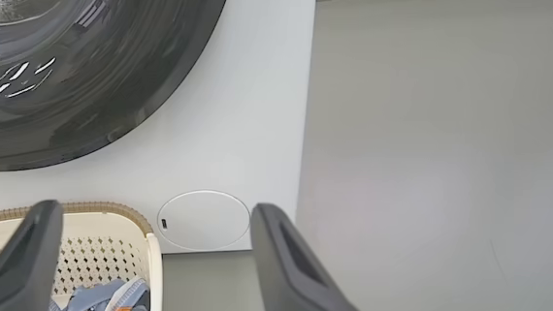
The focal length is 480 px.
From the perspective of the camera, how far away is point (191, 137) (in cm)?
47.0

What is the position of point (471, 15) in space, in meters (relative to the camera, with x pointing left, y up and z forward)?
(-0.387, 0.287, 1.109)

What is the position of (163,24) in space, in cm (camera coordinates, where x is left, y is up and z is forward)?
(8.0, 9.6, 34.3)

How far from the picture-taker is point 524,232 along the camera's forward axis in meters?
0.664

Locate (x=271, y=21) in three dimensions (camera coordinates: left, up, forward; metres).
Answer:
(0.004, 0.109, 0.405)

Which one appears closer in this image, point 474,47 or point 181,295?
point 181,295

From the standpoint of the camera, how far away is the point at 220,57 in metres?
0.419

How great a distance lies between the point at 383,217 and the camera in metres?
0.674

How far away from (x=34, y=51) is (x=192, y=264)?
331mm

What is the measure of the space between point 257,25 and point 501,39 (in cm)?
76.7

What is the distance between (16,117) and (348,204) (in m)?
0.450

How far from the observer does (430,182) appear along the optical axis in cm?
72.6

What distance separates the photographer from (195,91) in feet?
1.435

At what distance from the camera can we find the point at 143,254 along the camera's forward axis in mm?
493

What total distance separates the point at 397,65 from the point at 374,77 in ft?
0.211

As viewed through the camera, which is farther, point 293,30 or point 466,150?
point 466,150

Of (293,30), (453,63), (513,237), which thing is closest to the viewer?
(293,30)

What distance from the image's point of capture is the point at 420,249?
0.637 m

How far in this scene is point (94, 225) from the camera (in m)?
0.498

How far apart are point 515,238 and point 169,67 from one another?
48.7 centimetres

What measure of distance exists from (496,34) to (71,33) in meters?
0.902

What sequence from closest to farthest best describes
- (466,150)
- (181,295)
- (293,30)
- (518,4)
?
(293,30) → (181,295) → (466,150) → (518,4)

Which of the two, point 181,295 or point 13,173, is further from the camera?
point 181,295
